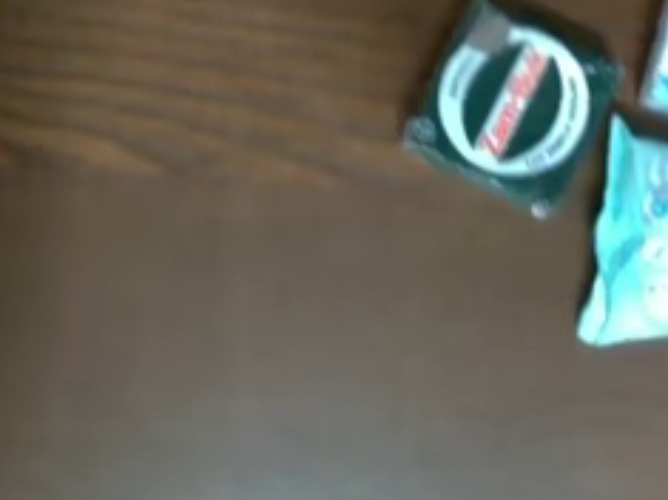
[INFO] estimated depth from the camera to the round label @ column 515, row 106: 33.7 centimeters.
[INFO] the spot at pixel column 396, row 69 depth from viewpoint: 36.5 centimeters.
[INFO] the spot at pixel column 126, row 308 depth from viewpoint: 36.7 centimeters.
